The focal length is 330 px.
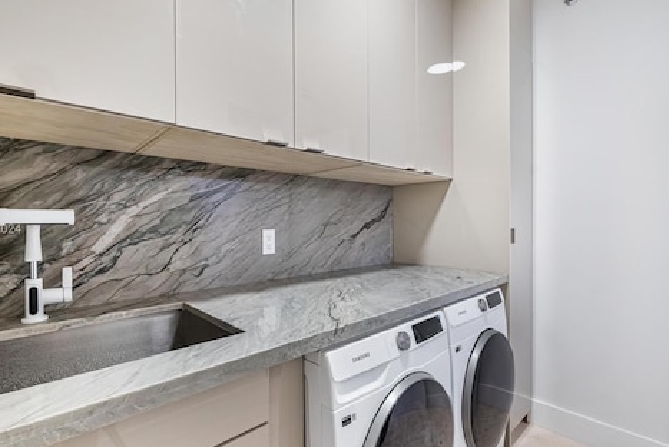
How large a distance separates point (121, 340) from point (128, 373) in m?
0.50

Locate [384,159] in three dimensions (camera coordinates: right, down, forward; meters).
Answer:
(0.21, -0.28, 1.54)

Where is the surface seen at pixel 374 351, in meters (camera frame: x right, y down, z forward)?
(0.10, 0.36, 0.94)

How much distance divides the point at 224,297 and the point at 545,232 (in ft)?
6.09

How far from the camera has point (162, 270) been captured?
1213mm

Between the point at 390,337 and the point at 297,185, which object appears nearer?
the point at 390,337

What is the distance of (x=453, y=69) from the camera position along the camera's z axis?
2010 mm

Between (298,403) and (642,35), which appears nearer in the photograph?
(298,403)

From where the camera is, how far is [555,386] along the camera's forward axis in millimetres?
2050

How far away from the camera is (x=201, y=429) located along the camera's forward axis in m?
0.66

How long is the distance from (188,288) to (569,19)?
8.10 feet

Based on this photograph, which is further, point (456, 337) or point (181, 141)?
point (456, 337)

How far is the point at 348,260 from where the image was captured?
1.96 metres

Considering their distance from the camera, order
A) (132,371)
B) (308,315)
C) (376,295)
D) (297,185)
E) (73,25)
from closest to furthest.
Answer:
(132,371)
(73,25)
(308,315)
(376,295)
(297,185)

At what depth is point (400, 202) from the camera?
225 centimetres

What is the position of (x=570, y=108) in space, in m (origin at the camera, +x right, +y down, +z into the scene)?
(1.28, -0.63, 2.02)

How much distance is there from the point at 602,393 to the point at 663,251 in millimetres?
794

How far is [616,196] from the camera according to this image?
1888 mm

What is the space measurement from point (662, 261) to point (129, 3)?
2.39 meters

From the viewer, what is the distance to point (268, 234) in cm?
155

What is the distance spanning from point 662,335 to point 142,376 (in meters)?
2.26

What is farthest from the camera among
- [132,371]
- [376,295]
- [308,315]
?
[376,295]

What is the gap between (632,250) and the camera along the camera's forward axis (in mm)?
1842
